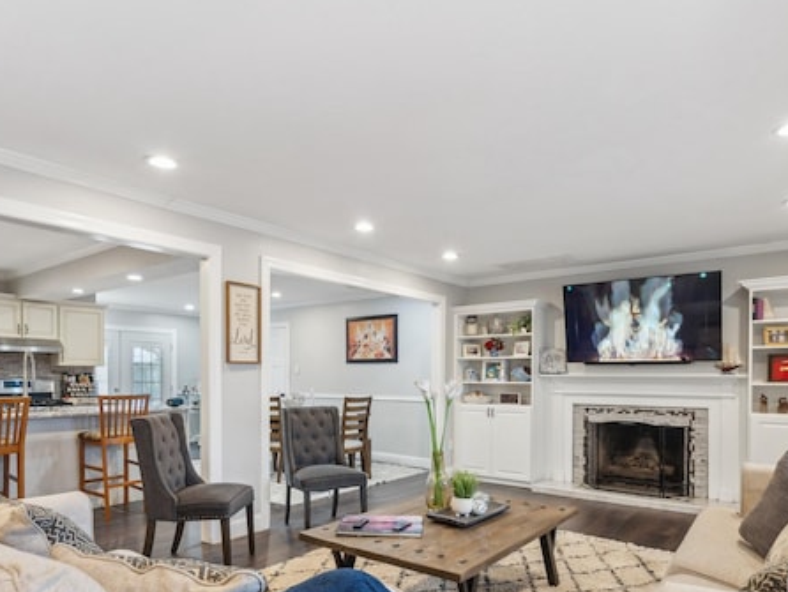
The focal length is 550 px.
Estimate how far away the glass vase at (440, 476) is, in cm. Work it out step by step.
Opposite edges: (438, 451), (438, 509)
Real size ≈ 32.3 cm
Size in pixels = 509 - 451 = 58 px
Distance = focal length * real size / size in pixels = 550 * 32.3 / 58 = 306.3 cm
